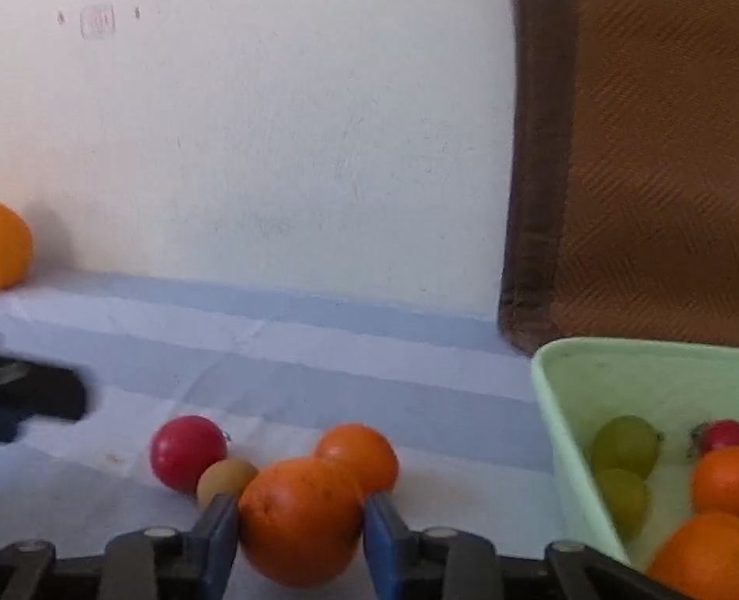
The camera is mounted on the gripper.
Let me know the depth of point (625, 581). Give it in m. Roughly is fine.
0.07m

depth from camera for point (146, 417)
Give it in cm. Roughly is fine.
25cm

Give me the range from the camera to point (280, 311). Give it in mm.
392mm

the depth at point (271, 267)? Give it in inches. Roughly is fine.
17in

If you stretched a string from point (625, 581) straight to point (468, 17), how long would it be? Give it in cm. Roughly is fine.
36cm

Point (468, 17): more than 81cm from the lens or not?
no

